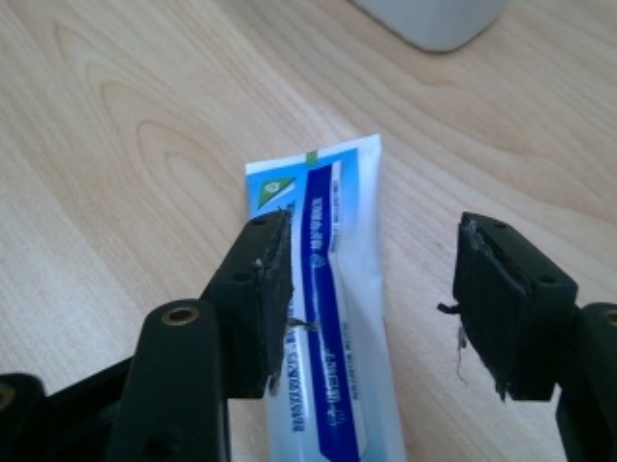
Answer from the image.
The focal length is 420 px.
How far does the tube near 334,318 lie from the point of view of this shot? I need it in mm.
Roughly 131 mm.

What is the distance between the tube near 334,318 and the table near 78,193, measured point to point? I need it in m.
Around 0.121 m.

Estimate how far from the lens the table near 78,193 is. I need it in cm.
Estimated at 18.0 cm.

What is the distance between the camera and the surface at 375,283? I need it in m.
Estimated at 0.148 m.

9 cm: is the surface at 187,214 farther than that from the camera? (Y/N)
Y

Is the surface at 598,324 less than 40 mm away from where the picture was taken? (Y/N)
N

